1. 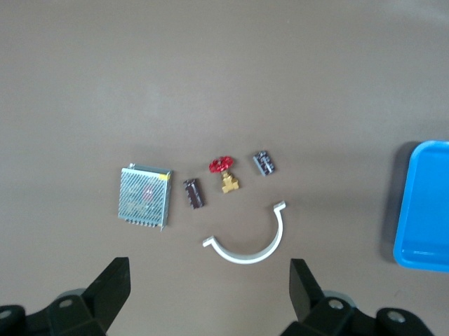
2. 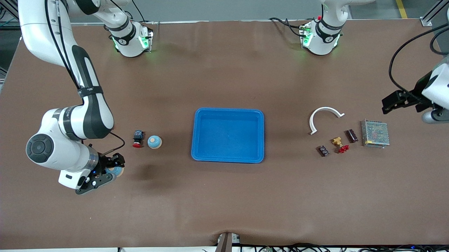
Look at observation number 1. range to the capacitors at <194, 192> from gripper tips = 42.0 cm
